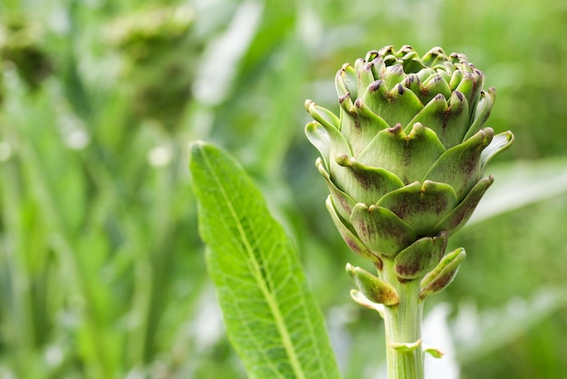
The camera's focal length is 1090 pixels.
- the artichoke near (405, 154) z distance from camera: 447 mm.
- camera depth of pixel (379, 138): 446 mm.
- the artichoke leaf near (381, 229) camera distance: 456 mm.
